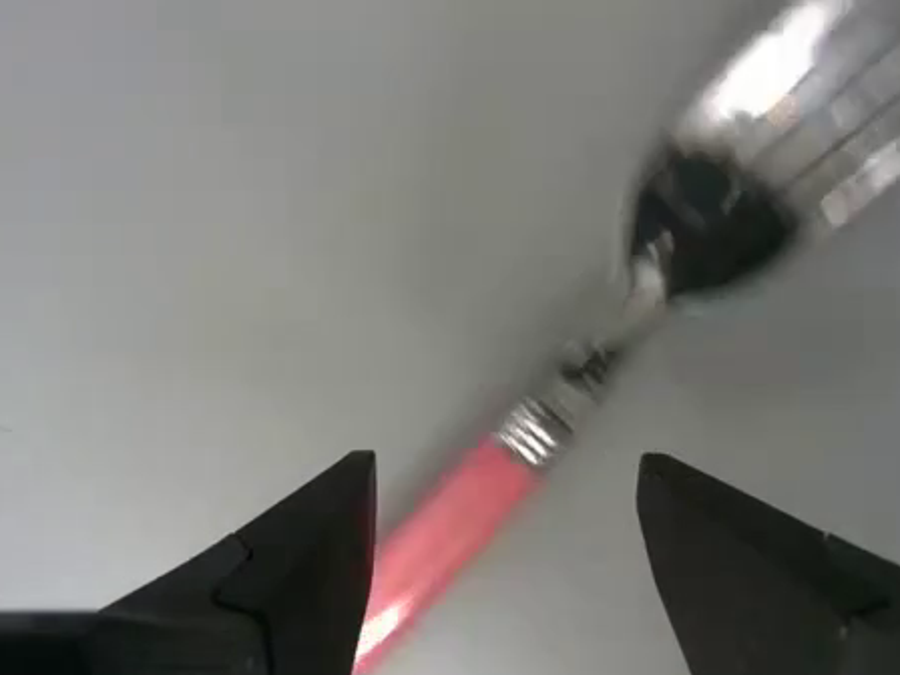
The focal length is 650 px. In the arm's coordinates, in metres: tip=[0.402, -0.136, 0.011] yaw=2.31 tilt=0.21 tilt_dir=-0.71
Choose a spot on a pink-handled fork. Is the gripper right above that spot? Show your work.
Pink-handled fork: pixel (467, 509)
Where the gripper would land: (517, 455)
Gap right in the picture ≈ -0.009 m
Gap up in the picture ≈ -0.012 m
Picture right, in the arm's axes = (cos(yaw), sin(yaw)) = (cos(2.31), sin(2.31)) = (-0.674, 0.739)
Picture up, in the arm's axes = (-sin(yaw), cos(yaw)) = (-0.739, -0.674)
Move = gap right × picture right + gap up × picture up = -0.009 × (-0.674, 0.739) + (-0.012) × (-0.739, -0.674) = (0.015, 0.001) m
Target = tip + move = (0.402, -0.136) + (0.015, 0.001) = (0.417, -0.135) m
Length of the move = √(0.015² + 0.001²) = 0.015 m
Lined up (within 0.02 m)? 0.015 < 0.02, so yes
